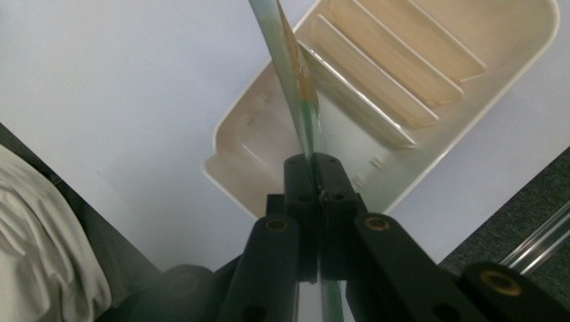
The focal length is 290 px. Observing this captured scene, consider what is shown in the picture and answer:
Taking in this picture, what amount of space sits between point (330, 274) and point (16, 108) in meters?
0.412

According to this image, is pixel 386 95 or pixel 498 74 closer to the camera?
pixel 498 74

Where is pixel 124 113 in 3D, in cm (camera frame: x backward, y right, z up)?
(-31.4, -17.3, 5.1)

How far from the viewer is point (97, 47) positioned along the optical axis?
0.308 m

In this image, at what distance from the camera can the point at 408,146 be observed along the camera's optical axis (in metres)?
0.251

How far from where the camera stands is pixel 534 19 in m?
0.191

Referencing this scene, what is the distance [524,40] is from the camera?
0.198 m

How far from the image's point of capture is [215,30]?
11.44 inches

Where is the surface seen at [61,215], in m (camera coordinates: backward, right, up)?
(-0.440, -0.339, -0.083)

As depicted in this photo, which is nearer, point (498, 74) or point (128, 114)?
point (498, 74)

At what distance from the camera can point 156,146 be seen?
315 millimetres

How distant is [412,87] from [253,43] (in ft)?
0.509

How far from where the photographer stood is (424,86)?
0.811ft

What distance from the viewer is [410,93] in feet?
0.855

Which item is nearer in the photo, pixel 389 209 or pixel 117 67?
pixel 389 209

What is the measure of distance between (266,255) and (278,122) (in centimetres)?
23.5

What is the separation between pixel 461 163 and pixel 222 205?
0.243 m
